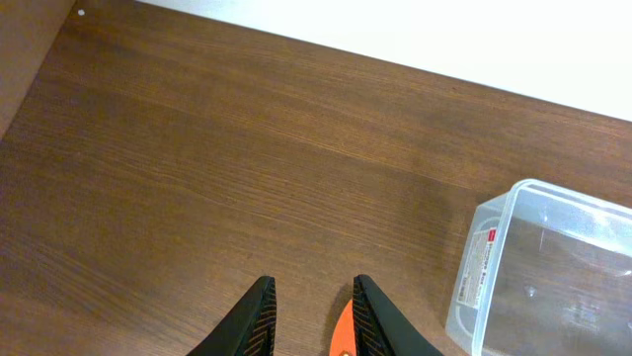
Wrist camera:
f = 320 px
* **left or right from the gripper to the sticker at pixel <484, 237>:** right
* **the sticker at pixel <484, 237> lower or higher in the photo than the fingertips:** higher
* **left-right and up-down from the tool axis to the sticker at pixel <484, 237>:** 0.173 metres right, 0.128 metres down
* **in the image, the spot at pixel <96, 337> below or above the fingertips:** below
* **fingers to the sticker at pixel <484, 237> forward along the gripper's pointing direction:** 0.199 metres
